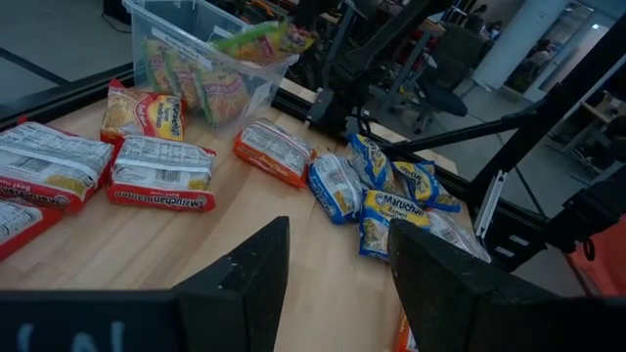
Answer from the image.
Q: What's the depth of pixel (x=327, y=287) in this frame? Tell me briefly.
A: In this image, the depth of pixel (x=327, y=287) is roughly 41.6 cm.
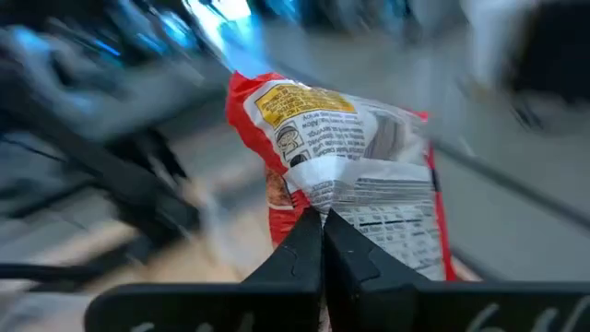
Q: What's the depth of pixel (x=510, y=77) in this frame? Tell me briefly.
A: In this image, the depth of pixel (x=510, y=77) is roughly 208.8 cm.
